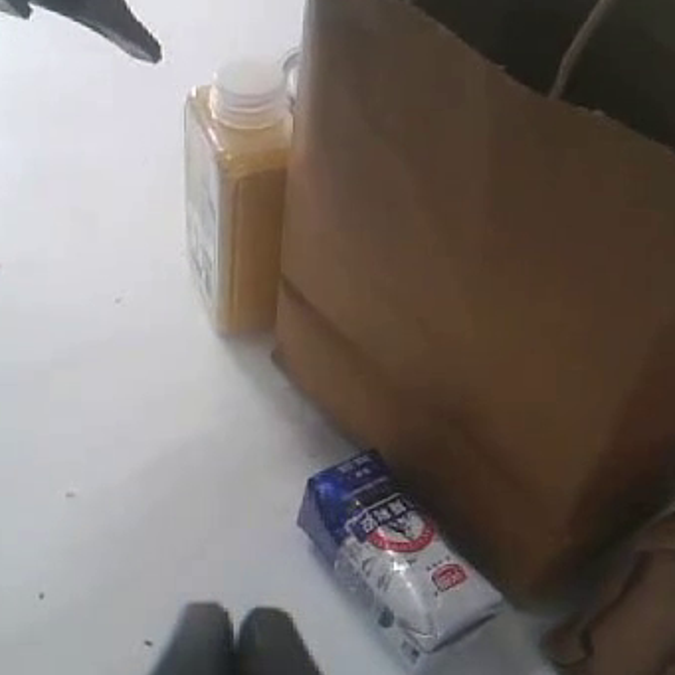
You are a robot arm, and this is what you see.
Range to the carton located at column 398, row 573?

45.7 cm

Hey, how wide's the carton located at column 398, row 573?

5.2 cm

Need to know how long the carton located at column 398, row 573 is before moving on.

10.6 cm

